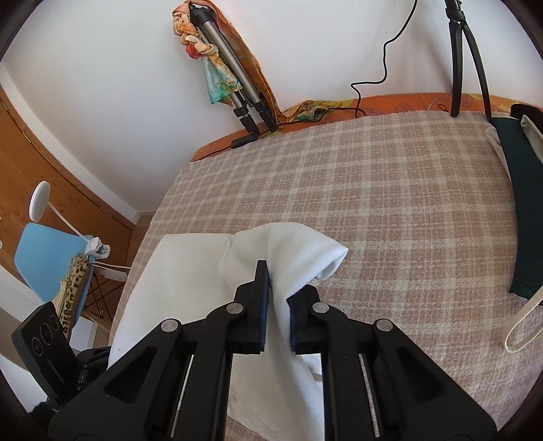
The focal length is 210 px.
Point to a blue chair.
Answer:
[48, 258]

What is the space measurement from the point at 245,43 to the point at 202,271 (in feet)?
1.19

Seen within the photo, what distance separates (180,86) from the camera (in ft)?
1.38

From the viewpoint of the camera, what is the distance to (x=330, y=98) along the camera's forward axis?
36.9cm

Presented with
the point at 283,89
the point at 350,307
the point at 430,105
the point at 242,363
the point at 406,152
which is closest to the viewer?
the point at 242,363

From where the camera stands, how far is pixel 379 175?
227 millimetres

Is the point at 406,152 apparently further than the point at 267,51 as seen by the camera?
No

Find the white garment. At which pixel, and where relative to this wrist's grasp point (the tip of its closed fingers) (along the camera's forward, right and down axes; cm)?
(189, 271), offset (5.0, -7.8, 1.6)

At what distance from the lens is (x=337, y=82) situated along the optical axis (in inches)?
13.07

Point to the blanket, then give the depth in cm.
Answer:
(390, 210), 19.7 cm

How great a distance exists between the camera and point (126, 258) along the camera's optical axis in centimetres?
128.6

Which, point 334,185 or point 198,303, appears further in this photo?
point 334,185

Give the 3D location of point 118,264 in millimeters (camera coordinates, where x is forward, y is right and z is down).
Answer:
(1190, -1122, 365)

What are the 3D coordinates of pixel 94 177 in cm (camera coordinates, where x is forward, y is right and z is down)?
(116.2, -137.2, -28.5)

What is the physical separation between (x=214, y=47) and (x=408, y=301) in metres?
0.44

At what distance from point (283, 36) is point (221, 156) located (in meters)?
0.30

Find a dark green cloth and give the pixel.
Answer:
(519, 203)

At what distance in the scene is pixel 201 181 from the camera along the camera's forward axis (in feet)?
1.47

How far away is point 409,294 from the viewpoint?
144 mm

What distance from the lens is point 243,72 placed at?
0.32 meters

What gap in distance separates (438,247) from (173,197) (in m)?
0.53
